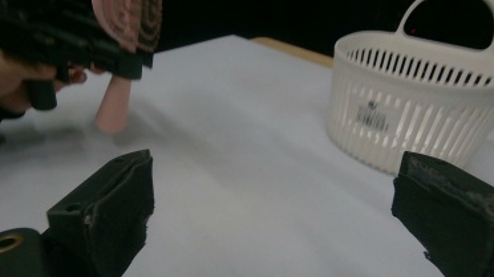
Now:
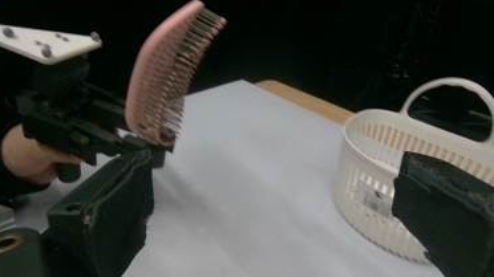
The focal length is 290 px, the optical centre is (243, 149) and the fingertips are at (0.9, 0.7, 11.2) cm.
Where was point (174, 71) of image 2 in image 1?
out of view
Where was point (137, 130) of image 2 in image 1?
[110, 30]
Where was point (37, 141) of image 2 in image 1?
[0, 49]
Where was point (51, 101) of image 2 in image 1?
[10, 0]
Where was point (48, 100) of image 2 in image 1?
out of view
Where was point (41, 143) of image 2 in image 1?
[6, 54]
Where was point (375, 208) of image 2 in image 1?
[368, 123]
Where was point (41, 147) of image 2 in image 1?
[6, 60]
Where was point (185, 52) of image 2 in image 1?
out of view
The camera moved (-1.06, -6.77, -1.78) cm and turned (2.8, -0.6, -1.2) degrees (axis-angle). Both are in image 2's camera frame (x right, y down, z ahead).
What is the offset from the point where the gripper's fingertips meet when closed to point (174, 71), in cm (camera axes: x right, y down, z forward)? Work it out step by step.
Match in image 1: out of view, so can't triangulate
Depth by eye: about 21.1 cm
Right of the camera = (x - centre x) * depth / focal length = (174 - 243) * 21.1 / 290 = -5.0 cm
Down from the camera = (y - centre y) * depth / focal length = (71 - 149) * 21.1 / 290 = -5.7 cm
From the fingertips = (right, down, depth) - fingertips = (-5.0, -5.7, 21.1) - (0.9, 0.7, 11.2) = (-5.9, -6.4, 9.9) cm
Between the fingers? no
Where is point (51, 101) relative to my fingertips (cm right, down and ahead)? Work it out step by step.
Match in image 1: (10, 0)
Lens distortion: small
Corrected for the turn = (10, 0) rotated by (-2.8, 0.6, 1.2) degrees = (23, 14)
Shift in y = 14 - 101 = -87 px
Pixels from centre = 14 - 149 = -135 px
Depth = (focal length * move down - pixels from centre * move ahead) / shift = (290 * (-6.77) - (-135) * (-1.78)) / (-87) = (-1963.3 - 240.3) / (-87) = -2203.6 / (-87) = 25.3 cm
Right of the camera: about -17.0 cm
Down from the camera: about -4.2 cm
From the fingertips = (right, down, depth) - fingertips = (-17.0, -4.2, 25.3) - (0.9, 0.7, 11.2) = (-17.9, -4.9, 14.1) cm
Between the fingers? no
